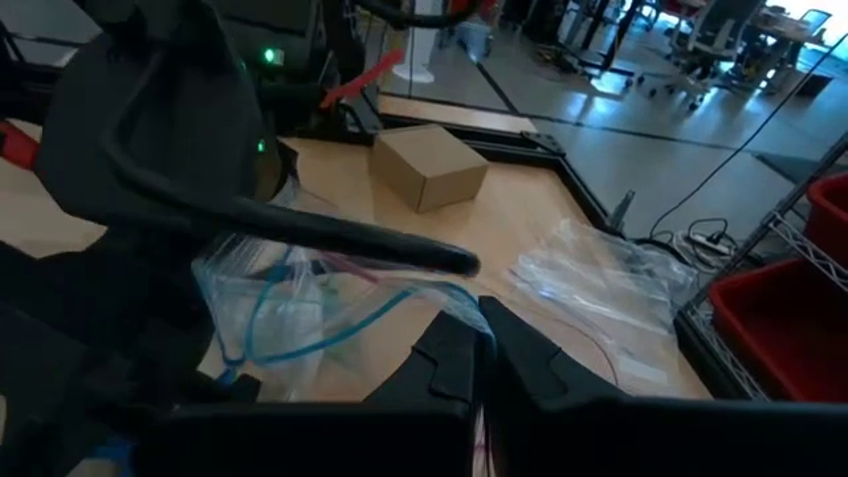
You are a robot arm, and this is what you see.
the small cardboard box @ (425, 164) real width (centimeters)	13.8
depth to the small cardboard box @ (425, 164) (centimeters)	49.8
